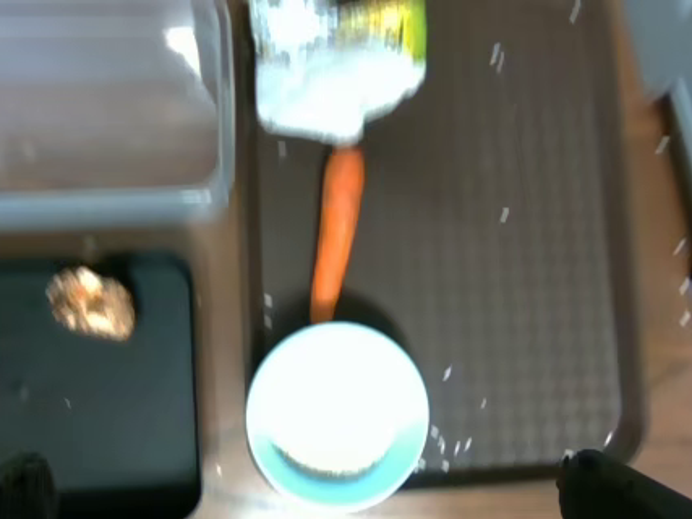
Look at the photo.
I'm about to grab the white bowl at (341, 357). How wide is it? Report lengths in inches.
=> 4.7
